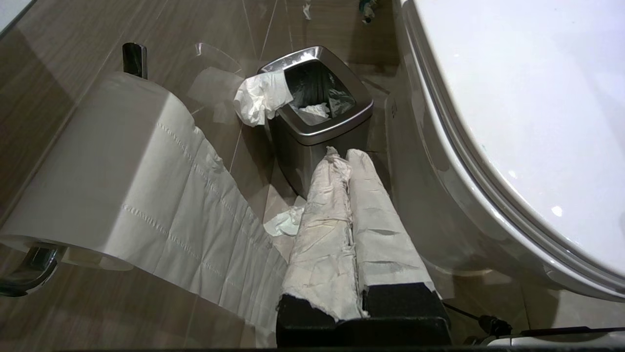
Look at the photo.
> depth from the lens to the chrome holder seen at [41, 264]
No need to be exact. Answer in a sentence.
It's 150 mm away.
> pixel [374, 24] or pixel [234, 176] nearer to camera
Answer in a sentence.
Pixel [234, 176] sits closer.
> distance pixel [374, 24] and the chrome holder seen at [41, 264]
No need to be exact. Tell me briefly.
approx 1025 mm
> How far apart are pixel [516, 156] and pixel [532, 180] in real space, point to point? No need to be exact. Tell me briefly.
About 30 mm, straight-line.
